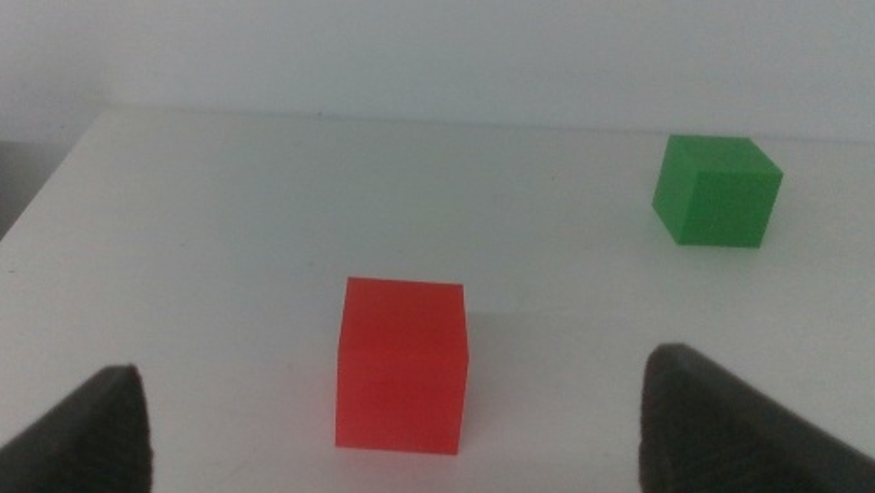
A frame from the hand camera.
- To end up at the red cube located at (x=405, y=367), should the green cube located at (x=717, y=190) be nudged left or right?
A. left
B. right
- A.
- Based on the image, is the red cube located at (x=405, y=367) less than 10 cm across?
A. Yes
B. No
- A.
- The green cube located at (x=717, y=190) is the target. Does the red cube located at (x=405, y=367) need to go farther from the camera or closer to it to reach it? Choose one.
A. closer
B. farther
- B.
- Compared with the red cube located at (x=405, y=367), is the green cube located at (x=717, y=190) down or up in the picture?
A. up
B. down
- A.
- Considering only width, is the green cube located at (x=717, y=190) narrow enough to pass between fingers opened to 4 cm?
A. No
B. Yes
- A.
